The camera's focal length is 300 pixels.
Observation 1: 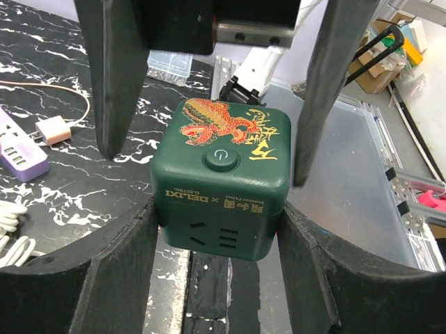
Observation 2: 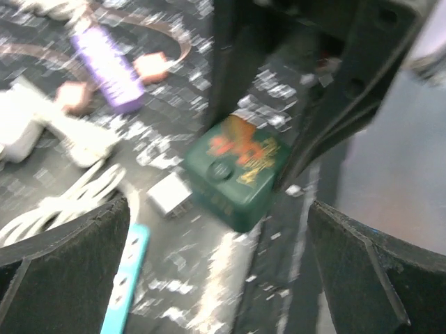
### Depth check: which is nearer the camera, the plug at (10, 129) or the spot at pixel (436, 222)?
That would be the plug at (10, 129).

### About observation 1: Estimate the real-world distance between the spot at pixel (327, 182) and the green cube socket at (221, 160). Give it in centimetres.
My estimate is 64.9 cm.

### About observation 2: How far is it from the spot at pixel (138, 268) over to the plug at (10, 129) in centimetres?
About 23.7 cm.

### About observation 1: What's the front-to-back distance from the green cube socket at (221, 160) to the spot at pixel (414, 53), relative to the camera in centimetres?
by 264.5 cm

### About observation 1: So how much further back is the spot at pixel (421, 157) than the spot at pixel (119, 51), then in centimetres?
About 237.5 cm further away.

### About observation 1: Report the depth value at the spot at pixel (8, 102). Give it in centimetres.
That's 54.7 cm.

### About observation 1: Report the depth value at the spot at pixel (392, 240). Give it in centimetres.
67.1 cm.

